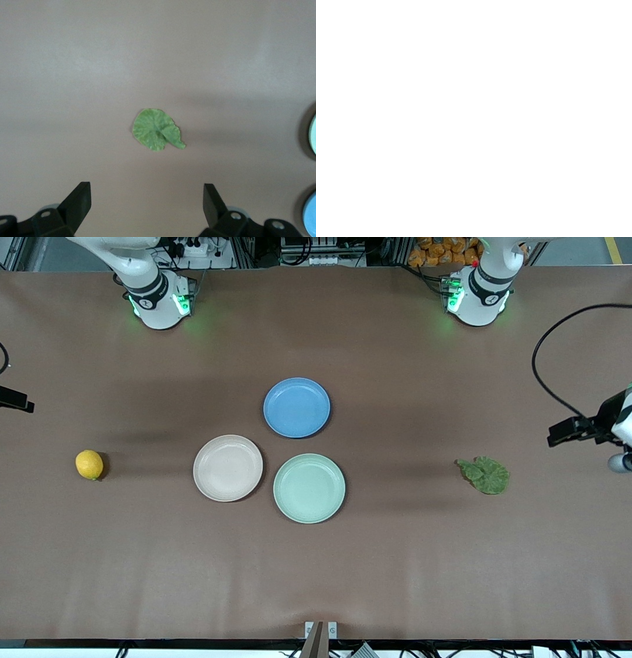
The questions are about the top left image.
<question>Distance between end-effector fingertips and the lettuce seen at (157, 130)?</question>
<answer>34.6 cm</answer>
